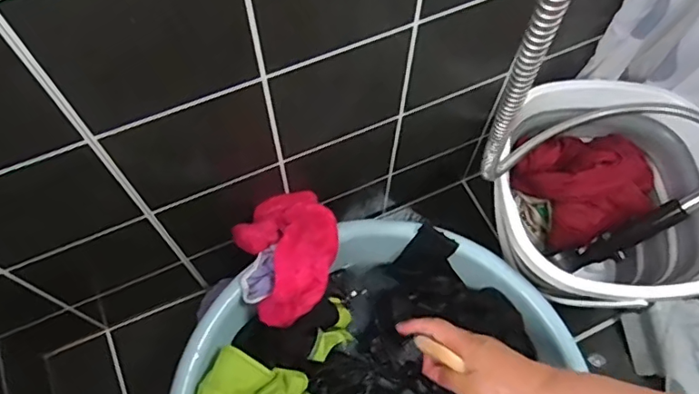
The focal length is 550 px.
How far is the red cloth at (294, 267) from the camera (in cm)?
64.3
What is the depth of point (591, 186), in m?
0.700
